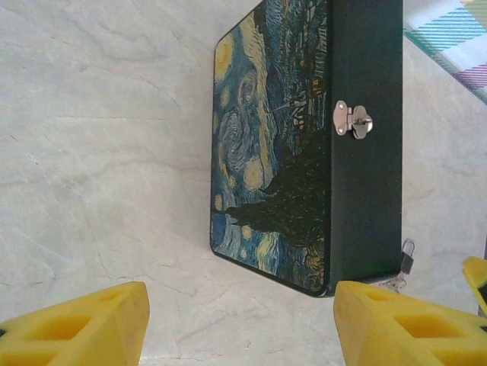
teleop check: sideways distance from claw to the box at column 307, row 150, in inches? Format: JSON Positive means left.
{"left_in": -1.9}
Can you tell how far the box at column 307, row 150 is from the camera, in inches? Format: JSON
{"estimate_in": 8.5}
